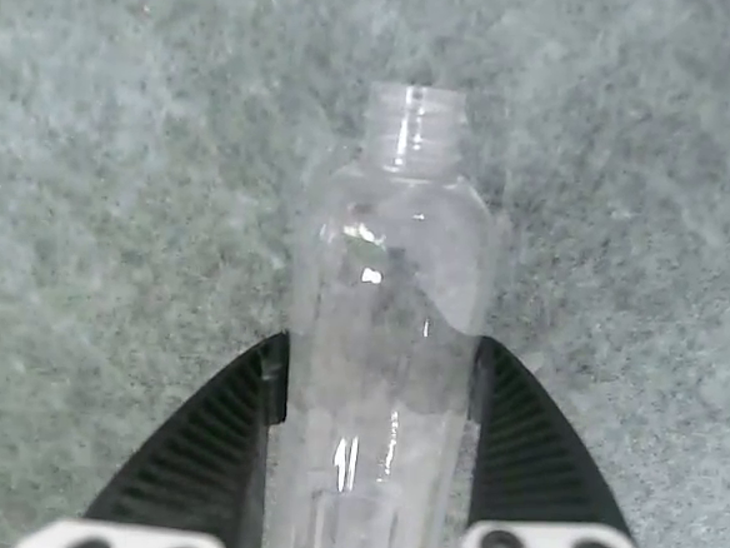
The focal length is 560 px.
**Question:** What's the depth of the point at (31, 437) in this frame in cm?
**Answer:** About 15 cm from the camera.

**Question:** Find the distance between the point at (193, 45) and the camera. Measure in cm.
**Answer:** The camera is 12 cm from the point at (193, 45).

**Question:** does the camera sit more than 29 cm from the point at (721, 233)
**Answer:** no

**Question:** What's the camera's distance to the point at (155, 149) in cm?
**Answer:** Depth: 12 cm.

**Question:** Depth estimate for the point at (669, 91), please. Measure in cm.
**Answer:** 12 cm from the camera.

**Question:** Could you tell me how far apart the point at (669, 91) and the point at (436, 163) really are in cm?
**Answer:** The distance is about 5 cm.

